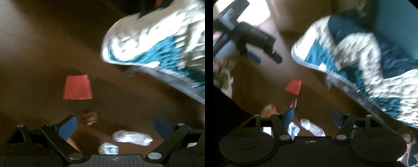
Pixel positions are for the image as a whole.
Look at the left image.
Could you tell me how far apart point (0, 100) and the brown floor at (45, 55) really are (m)? Round it. Leave out the unit. 0.28
How far does point (0, 100) lie from the point of view of this shot (m)? Round it. Leave out the unit. 0.45
Check whether the distance from the camera to point (188, 3) is below 0.25 m. Yes
How far is point (49, 140) from me, looking through this camera (m)? Round it. Leave out the unit. 0.08
Is it the brown floor at (45, 55) or point (151, 22) that's farther from the camera? brown floor at (45, 55)
point (177, 61) vs point (96, 3), which is further away point (96, 3)
